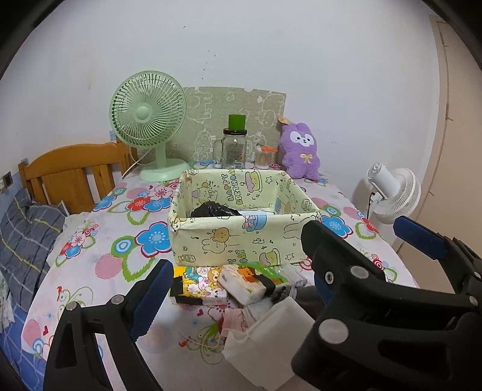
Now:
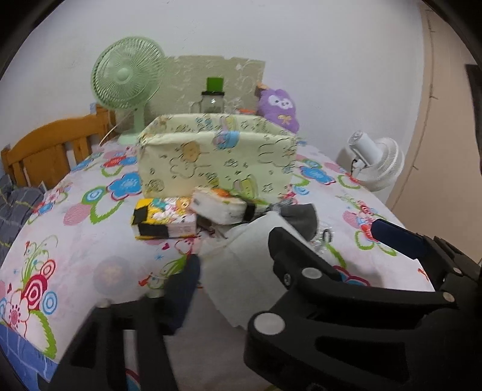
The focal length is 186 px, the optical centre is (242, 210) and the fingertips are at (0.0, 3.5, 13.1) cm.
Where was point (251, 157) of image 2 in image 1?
[277, 234]
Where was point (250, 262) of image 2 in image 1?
[271, 350]
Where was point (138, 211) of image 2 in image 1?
[174, 283]
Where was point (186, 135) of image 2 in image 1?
[217, 221]
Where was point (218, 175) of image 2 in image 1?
[246, 251]
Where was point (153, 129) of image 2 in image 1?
[180, 194]
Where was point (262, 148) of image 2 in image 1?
[287, 227]
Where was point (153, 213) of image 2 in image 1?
[187, 284]
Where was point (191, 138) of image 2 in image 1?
[222, 225]
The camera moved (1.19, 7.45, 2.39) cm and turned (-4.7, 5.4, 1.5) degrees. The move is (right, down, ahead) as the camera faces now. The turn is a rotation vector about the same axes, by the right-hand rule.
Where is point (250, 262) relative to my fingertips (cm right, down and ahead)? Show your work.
Same point in image 1: (271, 350)
Lens distortion: too large to triangulate
Estimated depth: about 12.9 cm
Right of the camera = (x - centre x) * depth / focal length = (250 - 242) * 12.9 / 186 = 0.6 cm
Down from the camera = (y - centre y) * depth / focal length = (262 - 210) * 12.9 / 186 = 3.6 cm
From the fingertips = (right, down, depth) - fingertips = (0.6, 3.6, 12.9) - (0.0, 3.5, 13.1) = (0.6, 0.1, -0.2) cm
Between the fingers? yes
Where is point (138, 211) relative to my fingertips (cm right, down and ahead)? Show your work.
Same point in image 1: (174, 283)
Lens distortion: too large to triangulate
Estimated depth: about 18.2 cm
Right of the camera: about -11.6 cm
Down from the camera: about 0.2 cm
From the fingertips = (right, down, depth) - fingertips = (-11.6, 0.2, 18.2) - (0.0, 3.5, 13.1) = (-11.6, -3.3, 5.1) cm
Between the fingers? no
